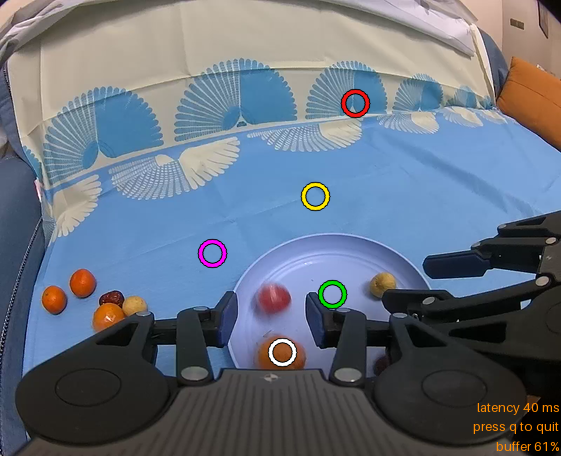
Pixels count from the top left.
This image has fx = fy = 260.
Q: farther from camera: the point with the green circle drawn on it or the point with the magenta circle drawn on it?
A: the point with the magenta circle drawn on it
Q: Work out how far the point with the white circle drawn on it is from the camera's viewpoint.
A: 186 millimetres
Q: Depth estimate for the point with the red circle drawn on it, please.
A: 613 millimetres
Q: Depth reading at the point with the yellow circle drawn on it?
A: 387 millimetres
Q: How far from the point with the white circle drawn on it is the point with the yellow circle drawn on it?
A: 256 millimetres
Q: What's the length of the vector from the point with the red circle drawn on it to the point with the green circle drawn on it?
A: 562 millimetres
